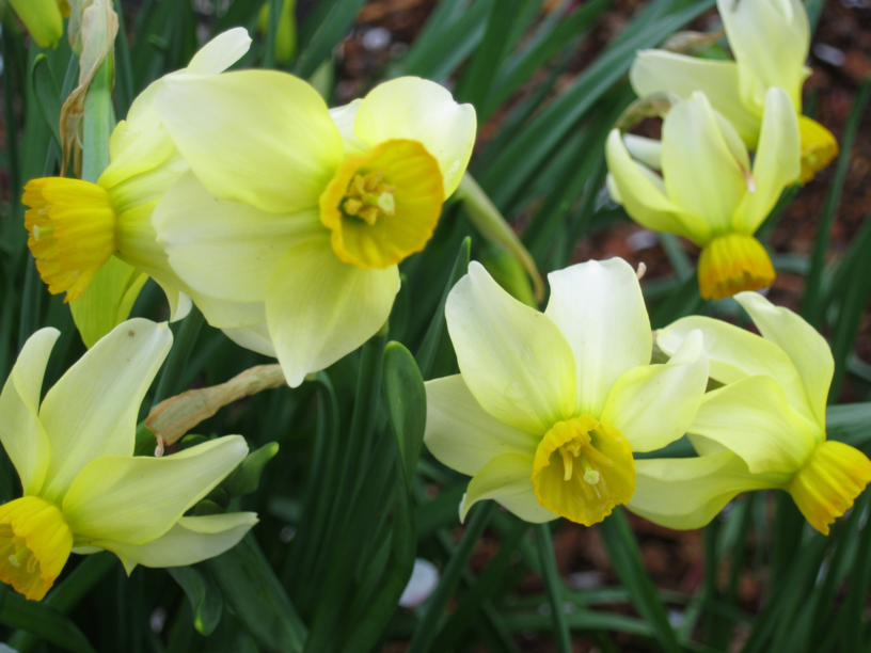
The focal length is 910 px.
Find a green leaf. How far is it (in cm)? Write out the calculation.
Location: (405, 404)
Endpoints: (397, 343), (410, 487)
Span in pixels = √((410 − 397)² + (487 − 343)²) = 145 px
Actual span ≈ 2.9 cm
Depth = focal length × actual span ÷ span in pixels = 910 × 2.9 ÷ 145 = 18.2 cm
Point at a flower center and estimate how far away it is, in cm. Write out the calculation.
Location: (383, 204)
Endpoints: (341, 259), (425, 148)
Span in pixels = √((425 − 341)² + (259 − 148)²) = 139 px
Actual span ≈ 2.6 cm
Depth = focal length × actual span ÷ span in pixels = 910 × 2.6 ÷ 139 = 17.0 cm
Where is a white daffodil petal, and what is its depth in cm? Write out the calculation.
Location: (253, 137)
Endpoints: (157, 94), (332, 173)
Span in pixels = √((332 − 157)² + (173 − 94)²) = 192 px
Actual span ≈ 3.4 cm
Depth = focal length × actual span ÷ span in pixels = 910 × 3.4 ÷ 192 = 16.1 cm
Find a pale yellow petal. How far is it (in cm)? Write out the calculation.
Location: (509, 353)
Endpoints: (460, 281), (556, 421)
Span in pixels = √((556 − 460)² + (421 − 281)²) = 170 px
Actual span ≈ 3.6 cm
Depth = focal length × actual span ÷ span in pixels = 910 × 3.6 ÷ 170 = 19.3 cm
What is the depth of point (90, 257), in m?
0.181
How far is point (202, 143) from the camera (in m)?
0.160
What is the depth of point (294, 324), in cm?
17.3
